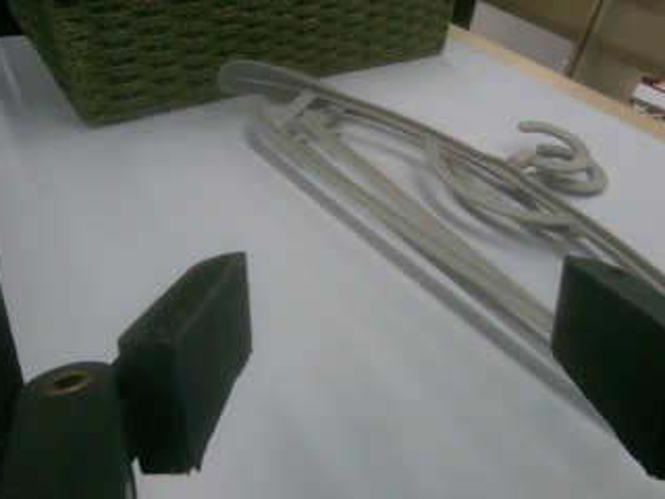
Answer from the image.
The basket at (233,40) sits 36.6cm from the camera.
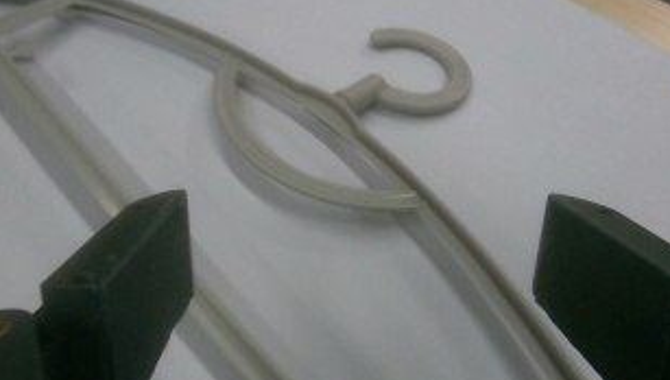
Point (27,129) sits 20.5cm from the camera.
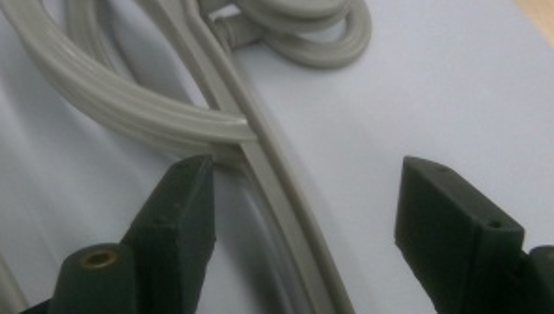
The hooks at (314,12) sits 16.3cm from the camera.
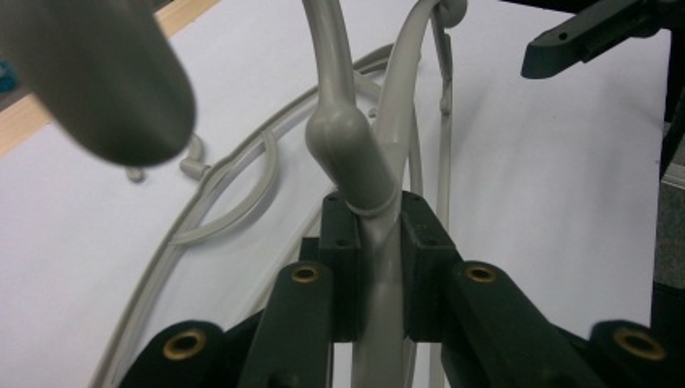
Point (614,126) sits 30.8cm from the camera.
